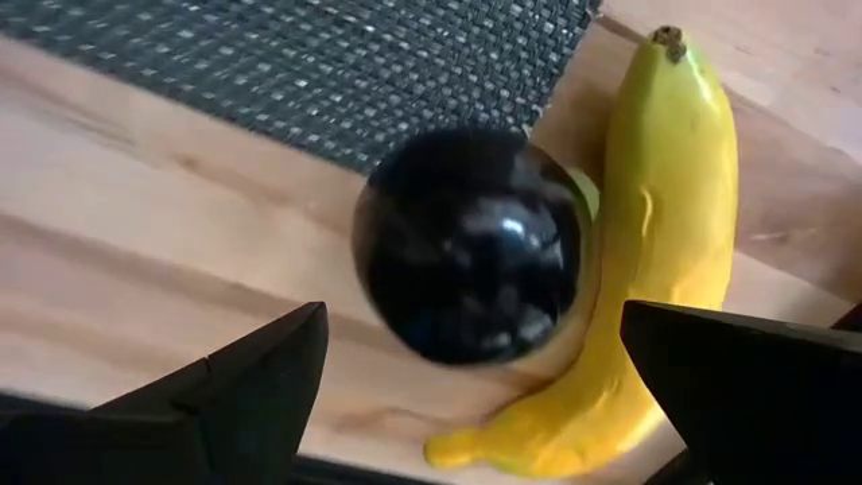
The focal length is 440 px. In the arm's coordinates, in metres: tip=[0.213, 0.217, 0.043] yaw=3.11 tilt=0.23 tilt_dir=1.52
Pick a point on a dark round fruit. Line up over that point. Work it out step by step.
Dark round fruit: pixel (470, 243)
Going straight down, the gripper lands at: (481, 316)
Error right in the picture: about -0.004 m
Error up in the picture: about 0.024 m
Picture right, in the arm's axes = (cos(yaw), sin(yaw)) = (cos(3.11), sin(3.11)) = (-1.000, 0.032)
Picture up, in the arm's axes = (-sin(yaw), cos(yaw)) = (-0.032, -1.000)
Move = error right * picture right + error up * picture up = -0.004 * (-1.000, 0.032) + 0.024 * (-0.032, -1.000) = (0.003, -0.024) m
Goal = tip + move = (0.213, 0.217) + (0.003, -0.024) = (0.216, 0.193) m
Distance to move = sqrt(0.003^2 + (-0.024)^2) = 0.024 m
Lined up already (within 0.02 m)? 0.024 >= 0.02, so no
